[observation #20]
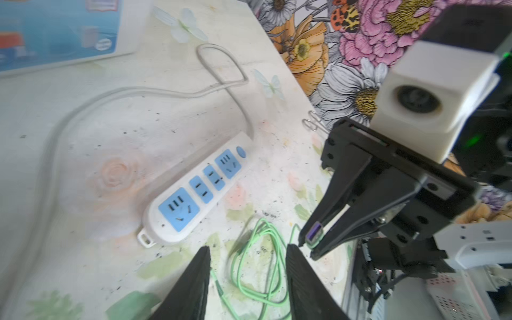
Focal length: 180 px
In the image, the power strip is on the left.
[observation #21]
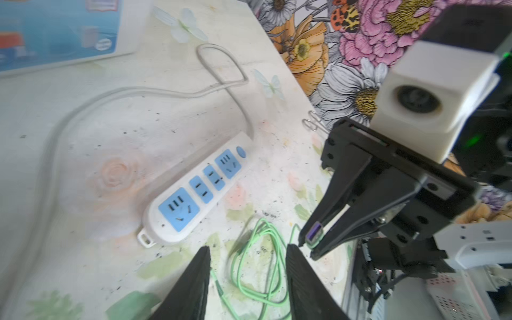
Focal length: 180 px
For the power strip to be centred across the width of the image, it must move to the right.
